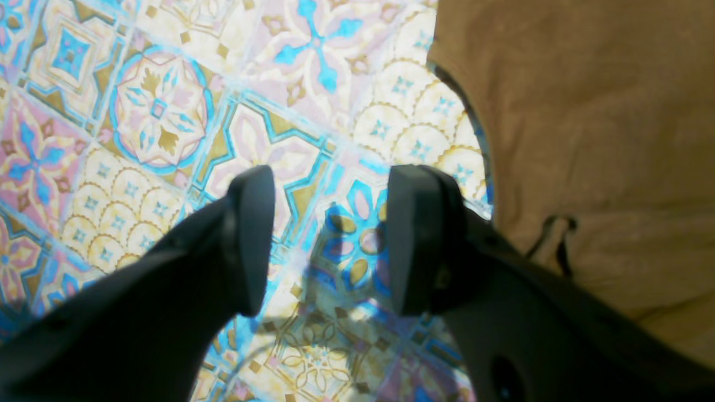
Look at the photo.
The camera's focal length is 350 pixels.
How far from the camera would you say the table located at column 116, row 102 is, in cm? About 25.7 cm
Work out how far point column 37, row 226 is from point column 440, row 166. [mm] About 322 mm
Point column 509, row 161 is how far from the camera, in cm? About 20.8 cm
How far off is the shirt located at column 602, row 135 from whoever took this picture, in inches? About 7.8 in
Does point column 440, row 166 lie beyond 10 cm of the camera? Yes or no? Yes
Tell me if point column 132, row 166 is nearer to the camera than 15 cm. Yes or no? No
